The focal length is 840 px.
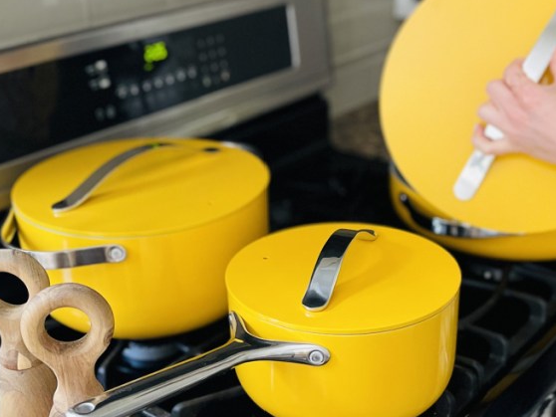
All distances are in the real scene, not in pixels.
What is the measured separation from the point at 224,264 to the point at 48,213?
17cm

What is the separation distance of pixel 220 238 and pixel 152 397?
0.26m

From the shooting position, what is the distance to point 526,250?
94cm

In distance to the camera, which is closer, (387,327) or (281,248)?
(387,327)

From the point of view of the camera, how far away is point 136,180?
872 mm

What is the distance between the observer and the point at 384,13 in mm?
1562

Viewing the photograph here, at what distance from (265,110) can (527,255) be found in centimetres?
49

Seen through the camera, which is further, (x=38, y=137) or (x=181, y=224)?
(x=38, y=137)

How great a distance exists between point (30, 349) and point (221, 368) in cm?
13

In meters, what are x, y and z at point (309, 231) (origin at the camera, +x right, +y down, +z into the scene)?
(0.03, 0.02, 0.79)

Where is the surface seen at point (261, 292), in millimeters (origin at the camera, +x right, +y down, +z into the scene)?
(-13, 68, 678)

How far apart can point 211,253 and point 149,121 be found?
1.18 feet

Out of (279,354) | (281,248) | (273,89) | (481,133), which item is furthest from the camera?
(273,89)

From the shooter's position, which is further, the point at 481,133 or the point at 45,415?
the point at 481,133

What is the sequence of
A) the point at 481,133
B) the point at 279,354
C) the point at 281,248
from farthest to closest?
the point at 481,133
the point at 281,248
the point at 279,354

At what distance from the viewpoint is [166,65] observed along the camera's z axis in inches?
43.7

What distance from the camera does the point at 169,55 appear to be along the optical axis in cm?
111

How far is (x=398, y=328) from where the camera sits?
0.63m

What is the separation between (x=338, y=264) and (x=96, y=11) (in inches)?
23.2

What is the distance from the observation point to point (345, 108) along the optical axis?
1557mm

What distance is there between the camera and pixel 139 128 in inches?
43.0

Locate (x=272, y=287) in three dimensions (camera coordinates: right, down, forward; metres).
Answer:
(0.00, 0.06, 0.69)

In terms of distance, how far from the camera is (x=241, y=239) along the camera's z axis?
0.82 metres
